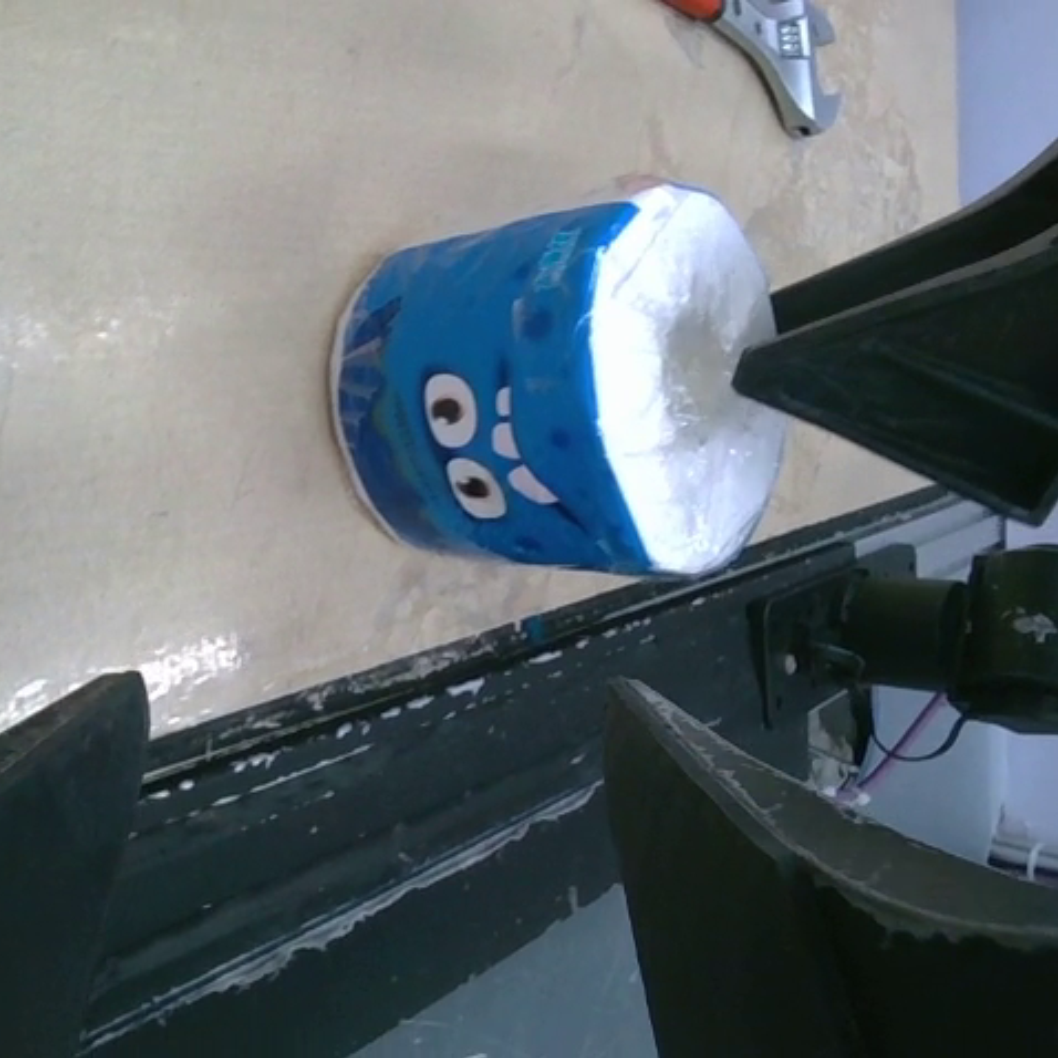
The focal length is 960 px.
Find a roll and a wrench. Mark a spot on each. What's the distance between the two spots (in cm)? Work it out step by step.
Roll: at (554, 441), depth ~ 24.7 cm
Wrench: at (808, 111), depth ~ 49.4 cm
Offset in the image plane ~ 25.9 cm
Depth offset = 49.4 - 24.7 = 24.7 cm
Distance = sqrt(offset in the image plane**2 + depth offset**2) = sqrt(25.9**2 + 24.7**2) = 35.8 cm
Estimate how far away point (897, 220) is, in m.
0.61
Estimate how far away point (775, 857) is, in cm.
7.9
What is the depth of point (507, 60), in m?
0.36
